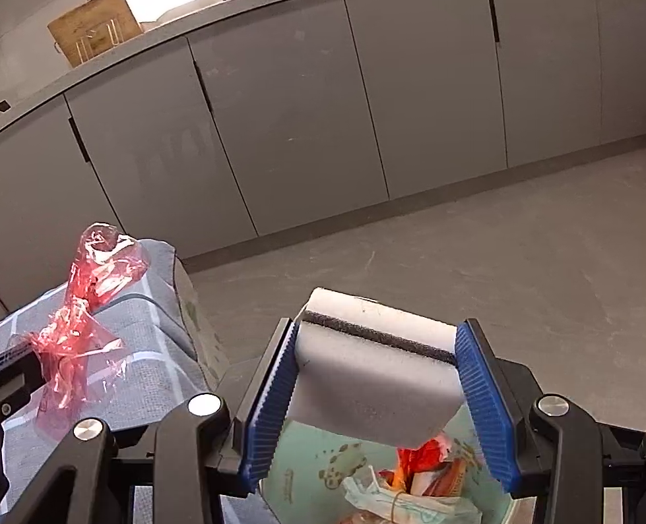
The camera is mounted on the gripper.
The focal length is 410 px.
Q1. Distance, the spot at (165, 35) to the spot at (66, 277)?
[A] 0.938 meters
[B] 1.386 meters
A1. [A] 0.938 meters

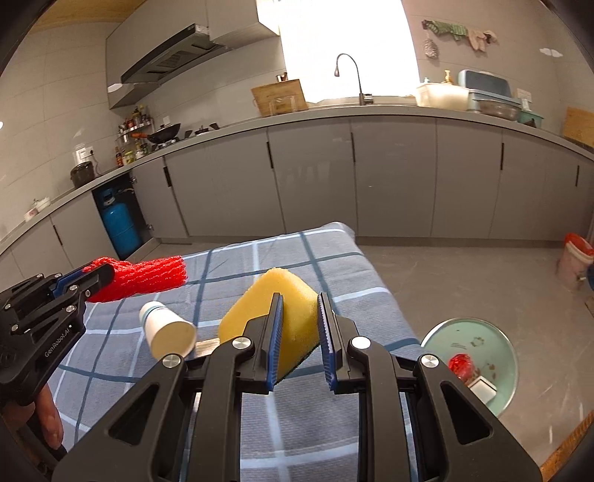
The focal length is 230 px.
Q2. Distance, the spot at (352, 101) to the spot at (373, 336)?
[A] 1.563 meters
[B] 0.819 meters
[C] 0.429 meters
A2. [A] 1.563 meters

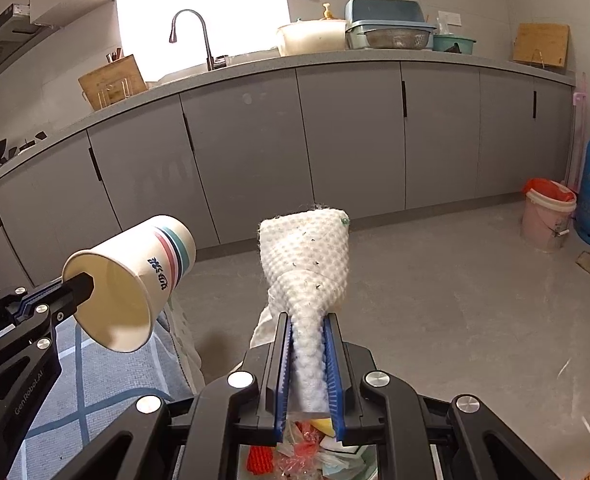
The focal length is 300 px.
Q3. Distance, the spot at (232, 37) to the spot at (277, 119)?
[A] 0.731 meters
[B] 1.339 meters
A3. [A] 0.731 meters

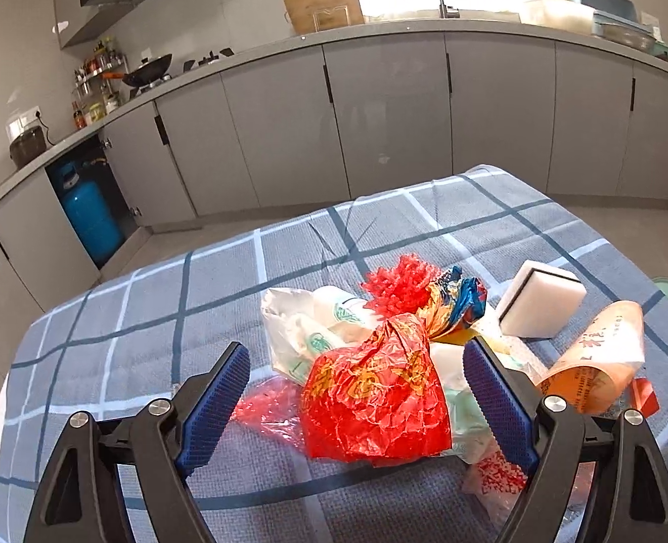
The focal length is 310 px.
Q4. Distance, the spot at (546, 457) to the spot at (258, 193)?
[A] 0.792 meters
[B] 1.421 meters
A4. [B] 1.421 meters

